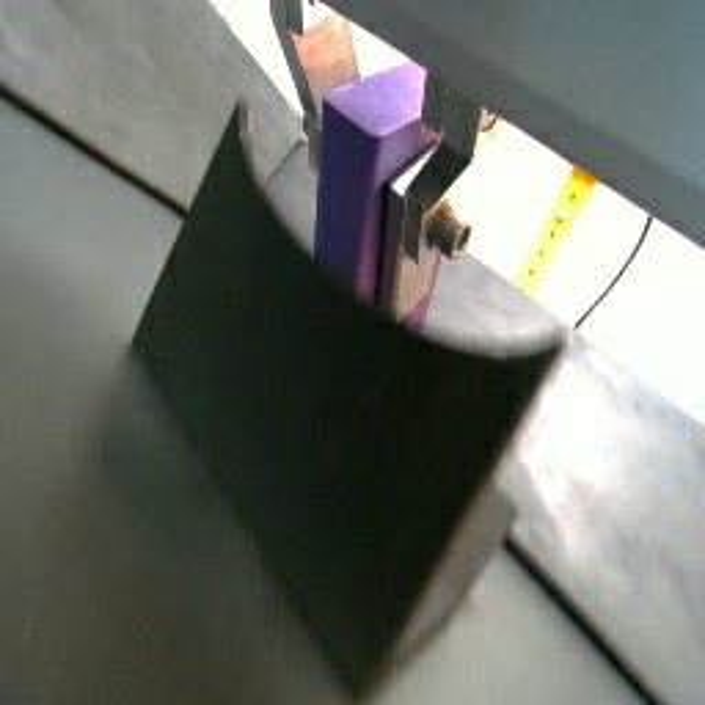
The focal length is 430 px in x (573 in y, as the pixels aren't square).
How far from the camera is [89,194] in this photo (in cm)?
26.7

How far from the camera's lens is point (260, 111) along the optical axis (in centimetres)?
54.5

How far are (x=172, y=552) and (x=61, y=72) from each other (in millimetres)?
356

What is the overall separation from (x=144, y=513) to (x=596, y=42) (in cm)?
10.5

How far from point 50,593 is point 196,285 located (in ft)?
0.291

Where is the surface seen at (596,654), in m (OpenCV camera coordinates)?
(0.145, 0.129, 0.245)

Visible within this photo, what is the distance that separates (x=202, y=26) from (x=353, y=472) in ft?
1.615

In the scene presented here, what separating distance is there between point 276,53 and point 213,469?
88.2 centimetres

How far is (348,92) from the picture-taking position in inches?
4.61

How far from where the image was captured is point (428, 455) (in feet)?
0.321

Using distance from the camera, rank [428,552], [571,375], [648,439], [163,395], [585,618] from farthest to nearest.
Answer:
[571,375], [648,439], [585,618], [163,395], [428,552]

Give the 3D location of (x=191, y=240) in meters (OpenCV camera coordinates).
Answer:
(-0.053, -0.030, 0.149)

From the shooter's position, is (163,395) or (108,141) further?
(108,141)

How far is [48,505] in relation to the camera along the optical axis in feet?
0.262

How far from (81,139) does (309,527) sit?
13.54 inches

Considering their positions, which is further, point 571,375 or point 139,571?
point 571,375

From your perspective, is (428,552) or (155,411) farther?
(155,411)

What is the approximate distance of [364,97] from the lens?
11.6cm

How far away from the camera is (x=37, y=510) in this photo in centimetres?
7.7

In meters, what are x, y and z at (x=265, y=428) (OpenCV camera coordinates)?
(-0.022, 0.015, 0.122)

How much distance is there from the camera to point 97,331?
0.467ft

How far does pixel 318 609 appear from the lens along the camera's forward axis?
0.347ft

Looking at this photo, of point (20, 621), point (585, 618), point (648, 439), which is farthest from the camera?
point (648, 439)
